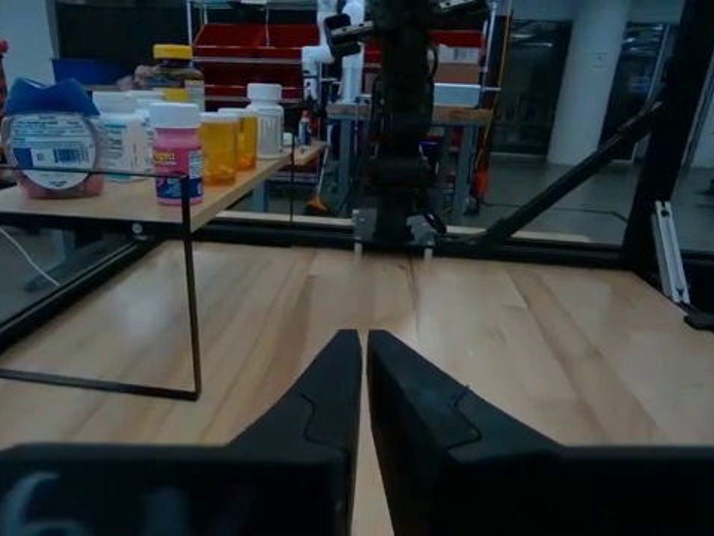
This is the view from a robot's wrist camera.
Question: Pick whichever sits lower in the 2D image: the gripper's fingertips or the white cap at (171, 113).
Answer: The gripper's fingertips.

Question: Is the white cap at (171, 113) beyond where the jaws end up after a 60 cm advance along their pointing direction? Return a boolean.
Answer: False

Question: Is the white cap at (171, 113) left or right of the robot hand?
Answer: Left.

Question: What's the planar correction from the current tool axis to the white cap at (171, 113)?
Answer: Left: 12.7 cm / up: 4.4 cm.

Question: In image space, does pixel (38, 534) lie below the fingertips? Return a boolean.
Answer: True.

